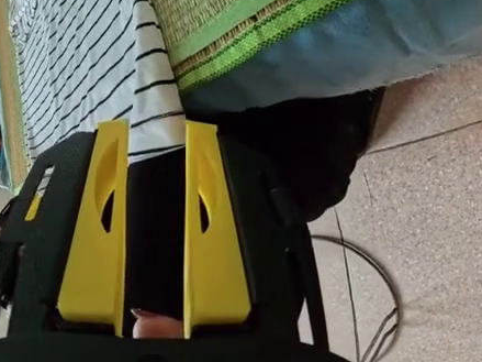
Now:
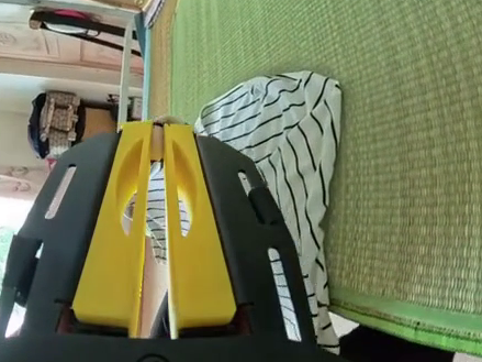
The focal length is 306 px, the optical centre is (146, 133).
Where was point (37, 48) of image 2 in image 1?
out of view
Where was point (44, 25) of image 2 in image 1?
out of view
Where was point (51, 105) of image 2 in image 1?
out of view
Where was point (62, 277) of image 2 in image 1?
on the gripper
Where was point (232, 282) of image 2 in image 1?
on the gripper
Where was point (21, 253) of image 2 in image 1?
on the gripper
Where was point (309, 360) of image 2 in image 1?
on the gripper
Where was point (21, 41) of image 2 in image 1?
out of view
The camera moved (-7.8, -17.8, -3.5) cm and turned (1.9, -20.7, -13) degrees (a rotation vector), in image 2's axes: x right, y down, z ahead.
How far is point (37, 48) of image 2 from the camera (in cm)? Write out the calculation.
Match in image 1: out of view, so can't triangulate
Depth by eye: about 181.7 cm
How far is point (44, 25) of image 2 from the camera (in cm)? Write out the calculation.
Match in image 1: out of view, so can't triangulate
Depth by eye: about 136.7 cm
